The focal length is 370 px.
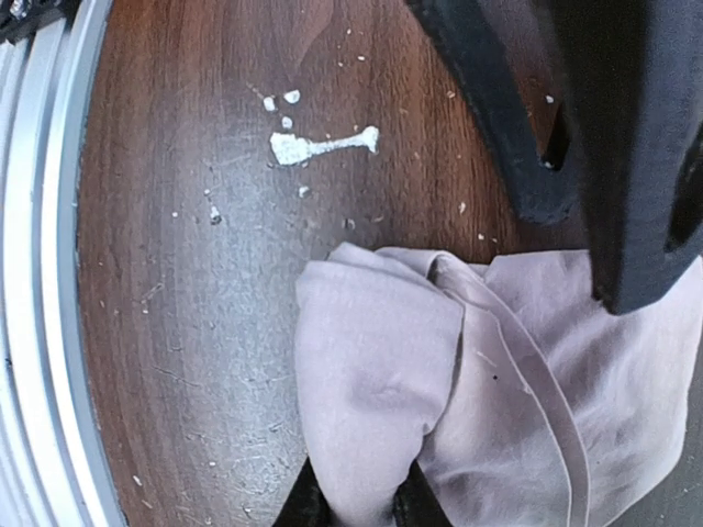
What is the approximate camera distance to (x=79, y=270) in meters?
0.111

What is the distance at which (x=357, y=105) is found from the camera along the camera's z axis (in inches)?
4.13

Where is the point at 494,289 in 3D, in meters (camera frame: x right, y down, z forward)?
(0.038, 0.008, 0.096)

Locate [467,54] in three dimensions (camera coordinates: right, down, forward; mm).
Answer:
(22, -40, 63)

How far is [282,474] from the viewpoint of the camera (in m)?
0.106

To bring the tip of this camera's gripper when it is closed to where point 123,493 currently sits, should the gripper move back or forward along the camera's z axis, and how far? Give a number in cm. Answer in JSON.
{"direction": "forward", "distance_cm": 1.8}

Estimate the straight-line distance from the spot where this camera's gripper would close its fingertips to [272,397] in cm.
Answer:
3.3

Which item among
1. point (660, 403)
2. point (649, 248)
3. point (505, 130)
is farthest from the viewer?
point (660, 403)

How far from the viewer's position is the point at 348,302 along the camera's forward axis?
0.082m

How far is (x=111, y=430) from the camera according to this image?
11.0cm

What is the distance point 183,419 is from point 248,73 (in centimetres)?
11.6

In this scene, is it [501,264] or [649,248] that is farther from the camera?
[501,264]

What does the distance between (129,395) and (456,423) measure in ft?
0.357

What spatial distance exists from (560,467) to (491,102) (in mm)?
103

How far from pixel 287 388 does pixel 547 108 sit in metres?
0.119

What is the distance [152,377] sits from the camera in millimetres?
109

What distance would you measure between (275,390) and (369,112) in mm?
87

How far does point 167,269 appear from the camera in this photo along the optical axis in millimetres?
109

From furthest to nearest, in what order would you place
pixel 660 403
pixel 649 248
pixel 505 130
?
pixel 660 403
pixel 505 130
pixel 649 248

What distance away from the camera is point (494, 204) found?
0.102 meters

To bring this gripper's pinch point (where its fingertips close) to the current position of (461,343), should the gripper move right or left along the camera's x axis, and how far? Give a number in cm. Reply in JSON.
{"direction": "right", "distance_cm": 2.6}

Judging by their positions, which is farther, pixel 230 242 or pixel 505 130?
pixel 230 242

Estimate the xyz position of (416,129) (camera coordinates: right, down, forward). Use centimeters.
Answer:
(1.8, -3.9, 10.4)

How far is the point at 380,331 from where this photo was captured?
82mm

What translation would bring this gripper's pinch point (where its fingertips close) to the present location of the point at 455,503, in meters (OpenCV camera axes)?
(0.028, 0.017, 0.000)

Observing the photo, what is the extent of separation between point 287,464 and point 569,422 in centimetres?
8.7
